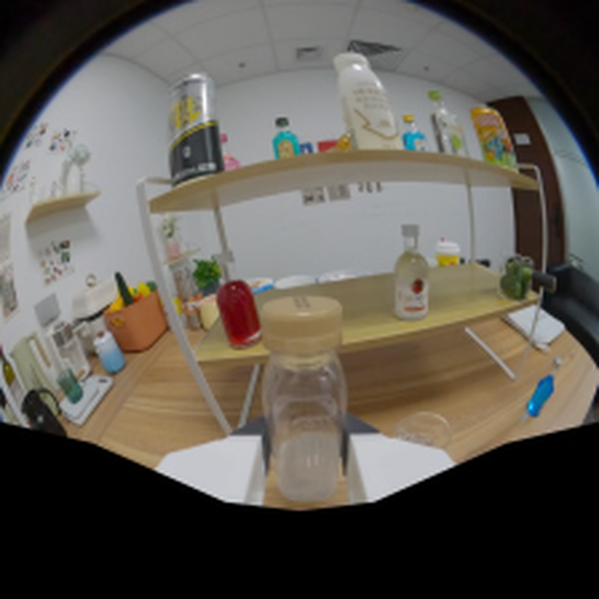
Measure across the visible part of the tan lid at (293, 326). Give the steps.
Real size ≈ 3.0 cm
Opposite edges: (263, 326), (340, 326)
Apparent size = 340 - 263 = 77 px
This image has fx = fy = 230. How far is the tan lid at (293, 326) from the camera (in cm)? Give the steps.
Depth = focal length × real size / apparent size = 230 × 3.0 / 77 = 9.0 cm
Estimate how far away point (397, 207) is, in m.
1.865
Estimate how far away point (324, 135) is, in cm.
164.0
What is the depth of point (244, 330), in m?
0.232
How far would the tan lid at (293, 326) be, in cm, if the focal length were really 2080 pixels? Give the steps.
Depth = focal length × real size / apparent size = 2080 × 3.0 / 77 = 81.0 cm
